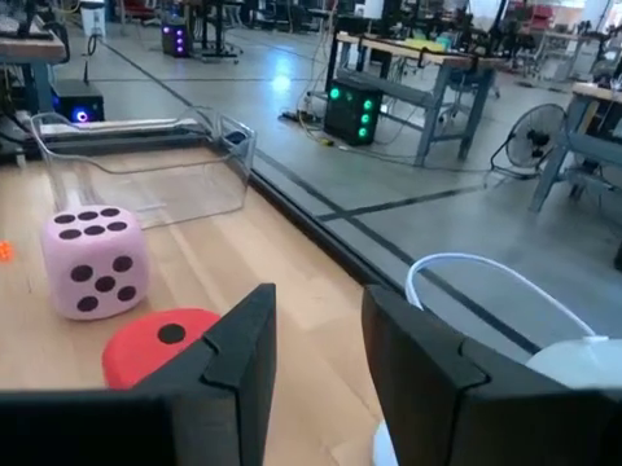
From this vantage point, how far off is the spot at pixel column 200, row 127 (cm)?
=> Looks like 81.1 centimetres.
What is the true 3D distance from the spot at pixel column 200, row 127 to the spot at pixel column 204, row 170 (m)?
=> Somewhere around 0.170 metres.
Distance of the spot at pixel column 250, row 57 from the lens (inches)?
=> 214.6 inches.
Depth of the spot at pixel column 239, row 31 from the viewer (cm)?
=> Around 607.5 centimetres.
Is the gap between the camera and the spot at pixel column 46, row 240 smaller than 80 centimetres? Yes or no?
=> yes
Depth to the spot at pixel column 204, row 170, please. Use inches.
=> I'd estimate 26.9 inches.
